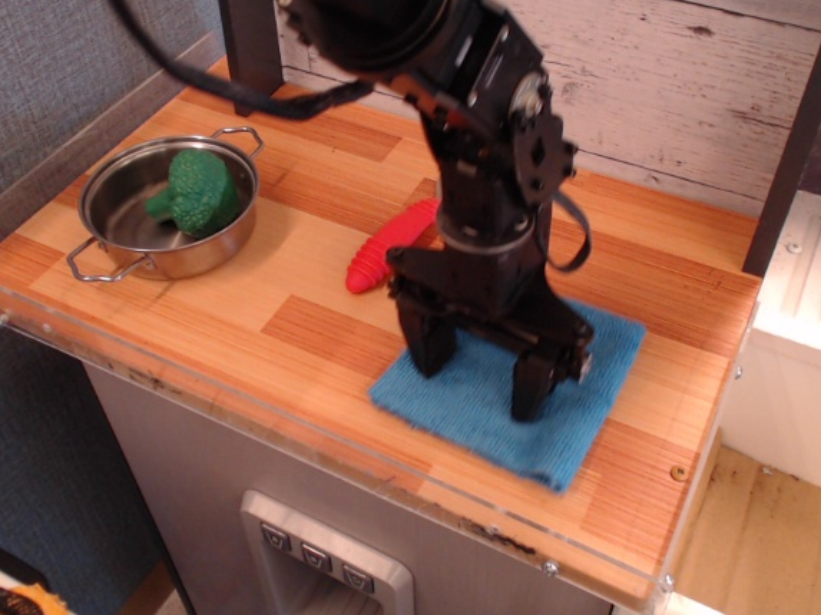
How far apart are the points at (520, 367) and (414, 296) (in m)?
0.06
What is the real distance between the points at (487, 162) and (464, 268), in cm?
5.7
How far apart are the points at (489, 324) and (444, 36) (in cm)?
18.9
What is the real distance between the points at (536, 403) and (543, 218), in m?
0.09
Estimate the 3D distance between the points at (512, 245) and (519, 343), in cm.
6.3
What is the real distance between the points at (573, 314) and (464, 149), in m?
0.09
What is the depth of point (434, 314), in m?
0.41
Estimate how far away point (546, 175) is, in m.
0.33
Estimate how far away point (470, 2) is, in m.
0.26
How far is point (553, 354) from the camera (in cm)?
37.8
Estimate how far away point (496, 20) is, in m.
0.27
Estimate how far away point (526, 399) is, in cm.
39.7
